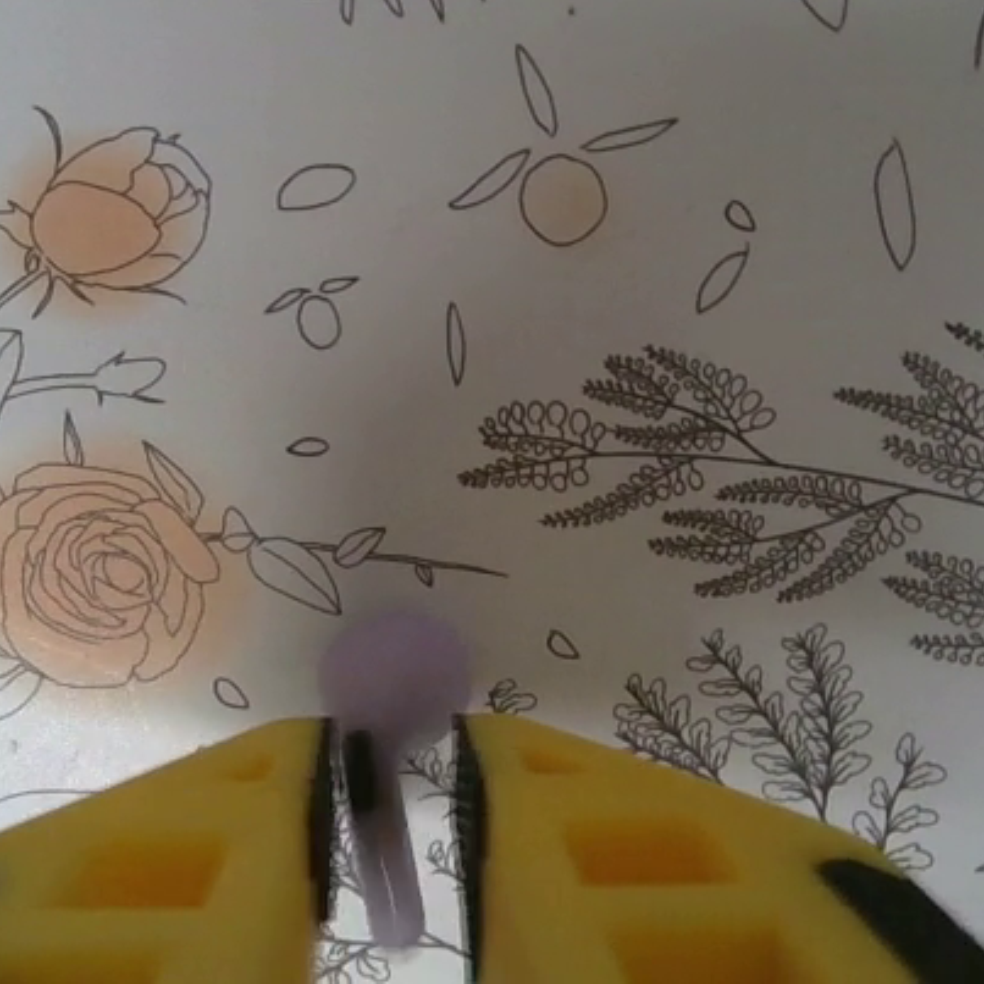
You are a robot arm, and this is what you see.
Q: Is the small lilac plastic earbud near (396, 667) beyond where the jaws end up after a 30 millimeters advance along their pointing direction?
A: no
